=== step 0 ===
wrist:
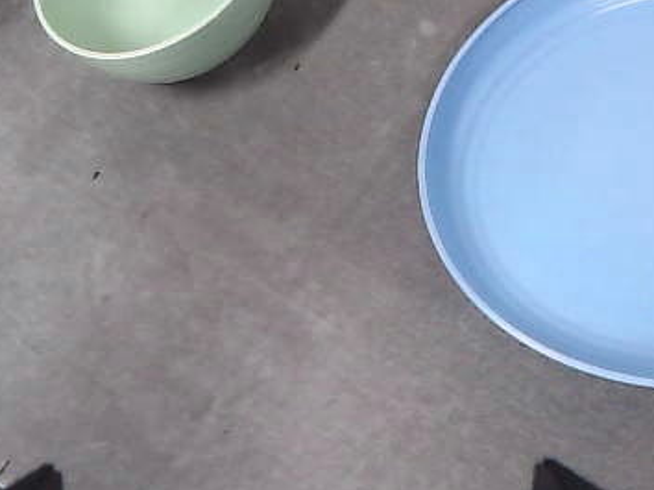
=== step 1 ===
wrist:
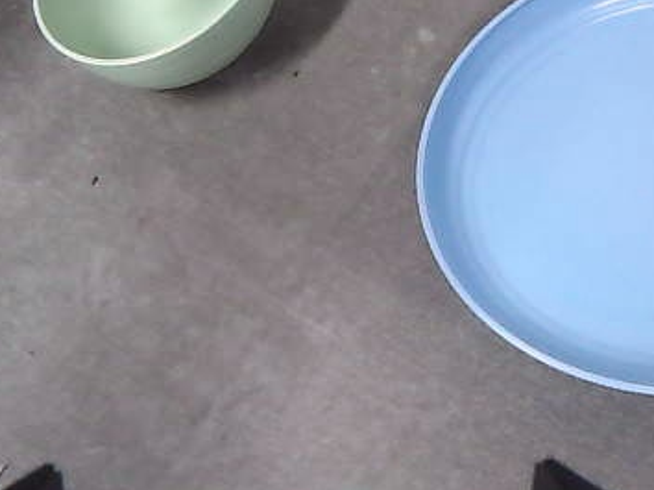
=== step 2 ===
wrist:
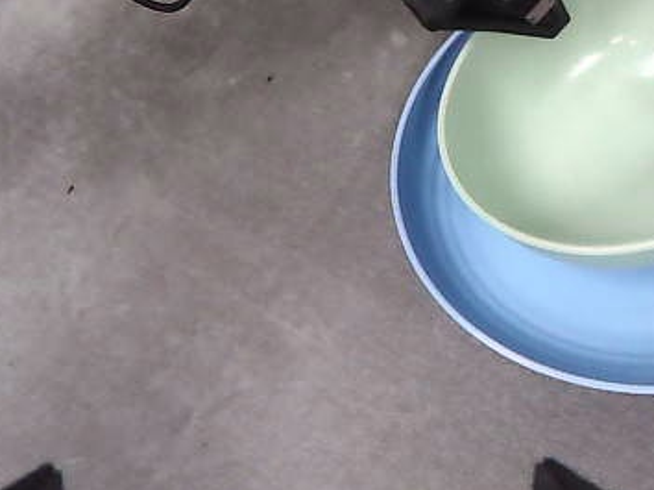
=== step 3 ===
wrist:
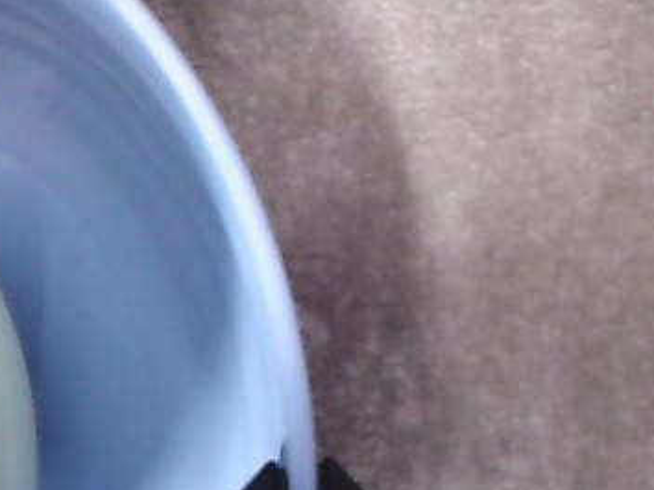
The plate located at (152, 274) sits 14.5 cm from the camera.
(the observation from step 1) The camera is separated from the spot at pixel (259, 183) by 41.1 cm.
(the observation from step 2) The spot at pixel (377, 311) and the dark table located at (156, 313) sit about 10.8 cm from each other.
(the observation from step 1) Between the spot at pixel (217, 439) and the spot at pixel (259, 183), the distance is 12.7 cm.
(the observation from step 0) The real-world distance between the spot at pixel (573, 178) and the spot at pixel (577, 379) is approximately 8.9 cm.
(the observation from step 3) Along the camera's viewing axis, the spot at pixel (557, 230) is 12.9 cm out.
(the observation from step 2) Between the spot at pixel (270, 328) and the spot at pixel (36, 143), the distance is 18.6 cm.
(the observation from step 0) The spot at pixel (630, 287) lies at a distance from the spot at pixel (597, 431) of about 6.0 cm.
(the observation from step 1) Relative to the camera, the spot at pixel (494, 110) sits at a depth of 38.2 cm.
